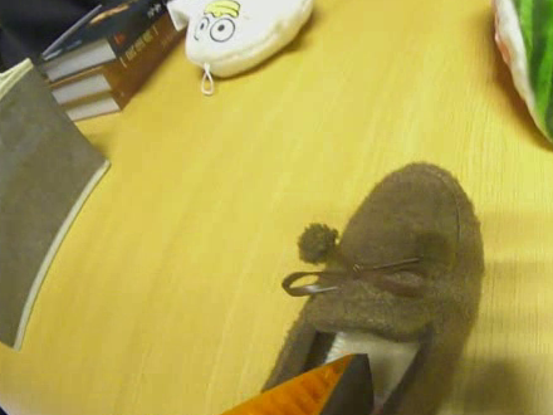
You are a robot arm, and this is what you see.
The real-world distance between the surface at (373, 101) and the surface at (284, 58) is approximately 0.174 m.
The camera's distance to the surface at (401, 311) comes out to 0.167 m.
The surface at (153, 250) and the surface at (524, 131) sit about 0.345 m from each other.
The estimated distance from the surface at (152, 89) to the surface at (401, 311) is 0.524 m.
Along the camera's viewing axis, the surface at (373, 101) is 0.378 m out.
